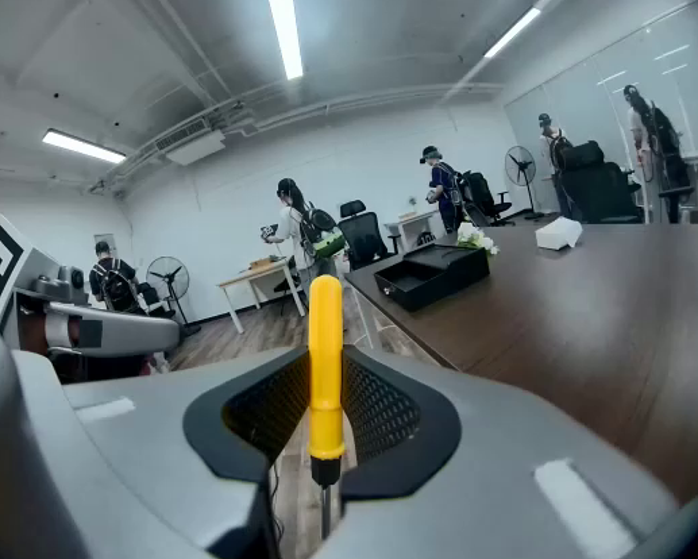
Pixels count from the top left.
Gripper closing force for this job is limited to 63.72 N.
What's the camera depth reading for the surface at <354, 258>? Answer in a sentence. The camera is 7.9 feet from the surface at <354, 258>.
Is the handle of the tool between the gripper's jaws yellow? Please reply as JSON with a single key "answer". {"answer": "yes"}
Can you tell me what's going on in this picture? A gripper holds a tool upright beside a dark brown table in an office-like room, where several people wearing caps and backpacks stand near desks, chairs and fans.
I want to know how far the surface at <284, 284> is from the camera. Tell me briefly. Estimated at 9.6 feet.
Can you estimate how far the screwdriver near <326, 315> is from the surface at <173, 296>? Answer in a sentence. It's about 13.8 feet.
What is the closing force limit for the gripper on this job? 63.72 N
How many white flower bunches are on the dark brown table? Just one.
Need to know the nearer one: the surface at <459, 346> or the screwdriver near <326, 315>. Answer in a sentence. It's the screwdriver near <326, 315>.
